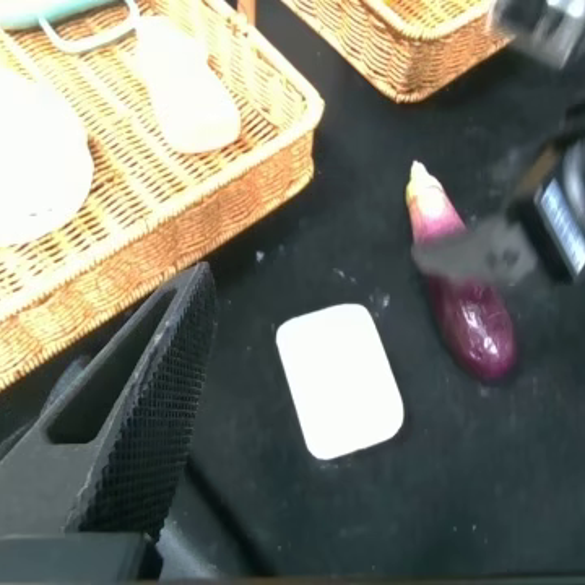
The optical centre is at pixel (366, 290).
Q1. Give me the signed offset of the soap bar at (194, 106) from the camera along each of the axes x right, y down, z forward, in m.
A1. (-0.118, -0.126, 0.357)

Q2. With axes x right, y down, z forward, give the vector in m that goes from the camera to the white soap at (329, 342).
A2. (-0.023, 0.031, 0.317)

